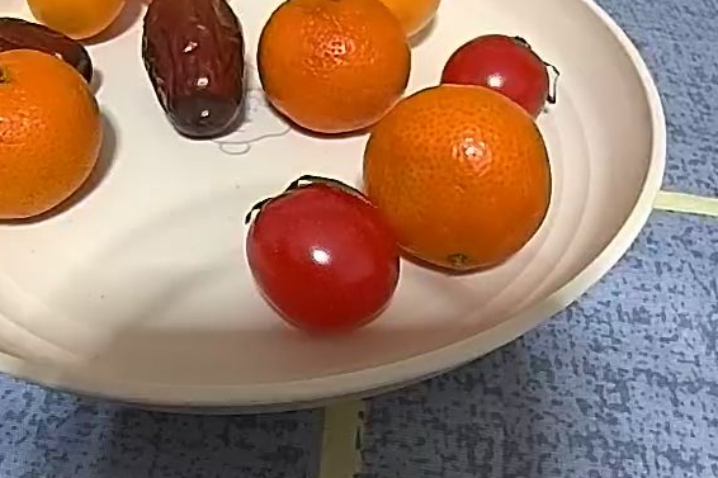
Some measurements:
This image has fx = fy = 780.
Picture this frame reflected across its vertical center line. On which side of the orange at (x=458, y=173), left or right, does the tomato at (x=324, y=252) land?
right
Split the photo with one vertical cut so the orange at (x=458, y=173) and the tomato at (x=324, y=252) land in different parts: is the tomato at (x=324, y=252) in the right or left part?
left
